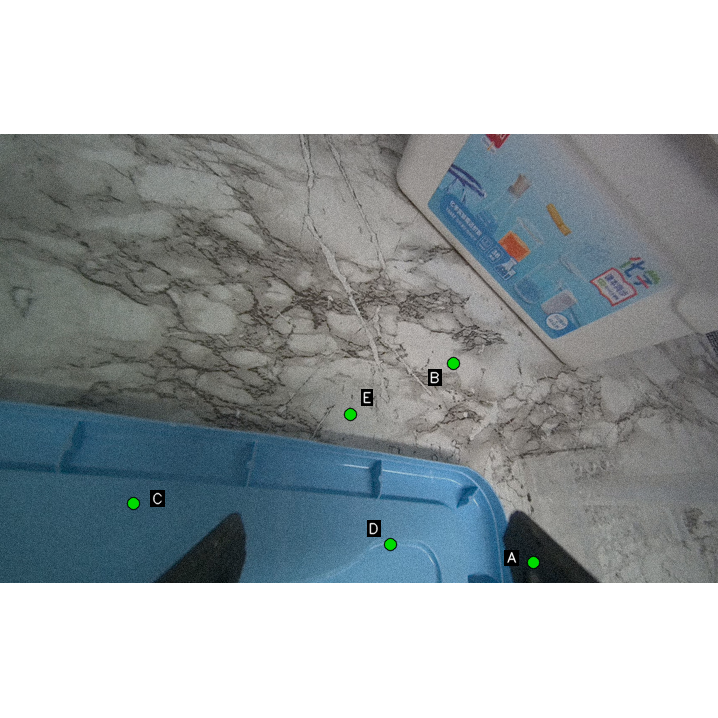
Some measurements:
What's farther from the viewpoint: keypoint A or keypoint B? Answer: keypoint B
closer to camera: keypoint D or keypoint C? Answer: keypoint C
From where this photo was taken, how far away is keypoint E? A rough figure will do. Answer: about 19 cm
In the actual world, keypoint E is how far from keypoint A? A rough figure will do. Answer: about 13 cm
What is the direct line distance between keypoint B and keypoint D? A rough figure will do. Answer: about 14 cm
